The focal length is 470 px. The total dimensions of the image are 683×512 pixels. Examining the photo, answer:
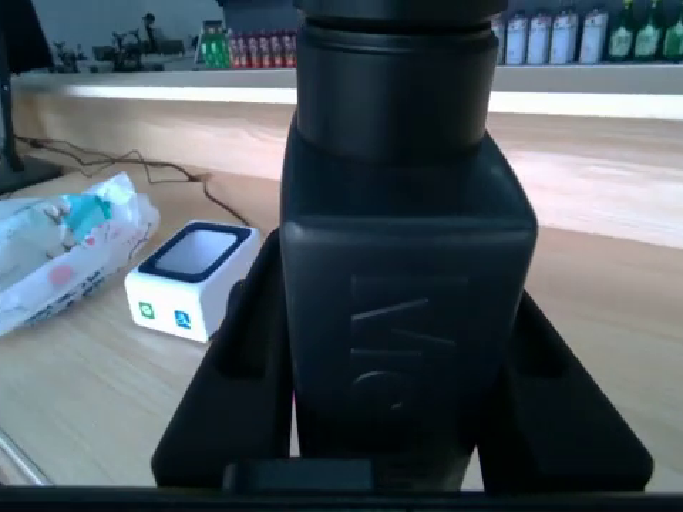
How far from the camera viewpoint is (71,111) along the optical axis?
1086mm

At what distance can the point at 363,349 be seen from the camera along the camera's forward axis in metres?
0.07

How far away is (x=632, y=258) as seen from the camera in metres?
0.46

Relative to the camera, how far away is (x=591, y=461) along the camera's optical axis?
0.07 m

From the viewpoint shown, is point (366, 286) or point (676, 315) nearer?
point (366, 286)

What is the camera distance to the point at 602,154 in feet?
1.50

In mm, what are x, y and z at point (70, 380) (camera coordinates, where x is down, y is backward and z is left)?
(95, -359, 207)

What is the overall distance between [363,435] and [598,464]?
37 mm

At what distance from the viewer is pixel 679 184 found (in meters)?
0.44

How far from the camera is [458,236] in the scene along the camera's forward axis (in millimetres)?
62

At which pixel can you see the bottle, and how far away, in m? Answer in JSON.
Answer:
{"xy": [595, 36], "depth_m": 1.535}

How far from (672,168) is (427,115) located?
1.563 ft

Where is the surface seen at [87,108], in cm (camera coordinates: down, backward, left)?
(-32.3, -103.2, 55.7)

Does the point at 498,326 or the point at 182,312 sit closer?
the point at 498,326

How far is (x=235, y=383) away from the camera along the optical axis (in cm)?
7.6

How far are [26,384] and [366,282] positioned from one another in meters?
0.40

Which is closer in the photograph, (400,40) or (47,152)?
(400,40)

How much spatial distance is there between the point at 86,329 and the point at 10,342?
6.6cm
